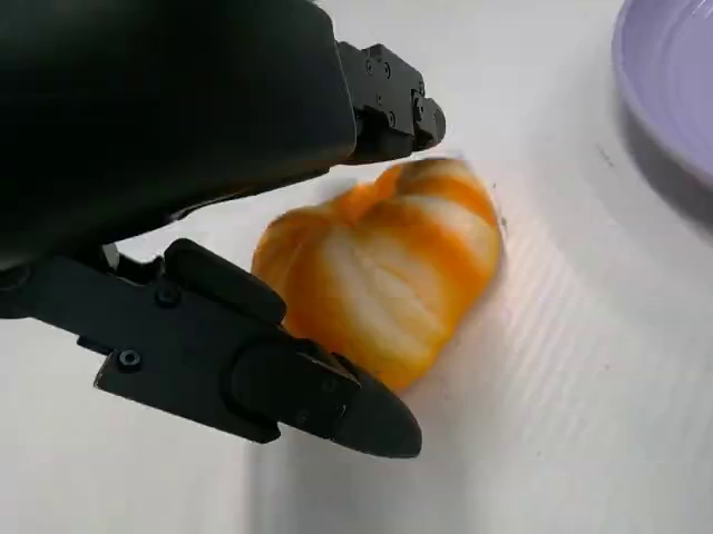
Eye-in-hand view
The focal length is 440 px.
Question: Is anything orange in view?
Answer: Yes, a bread-like item

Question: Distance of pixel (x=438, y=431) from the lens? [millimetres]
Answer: Approximately 149 millimeters

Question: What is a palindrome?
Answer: A palindrome is a word or phrase that reads the same forwards and backwards.

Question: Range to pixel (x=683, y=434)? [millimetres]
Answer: Approximately 116 millimeters

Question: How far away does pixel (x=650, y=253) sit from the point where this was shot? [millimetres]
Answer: Approximately 143 millimeters

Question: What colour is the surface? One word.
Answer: White

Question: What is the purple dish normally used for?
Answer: Holding or serving food

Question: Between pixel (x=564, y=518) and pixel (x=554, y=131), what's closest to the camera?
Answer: Pixel (x=564, y=518)

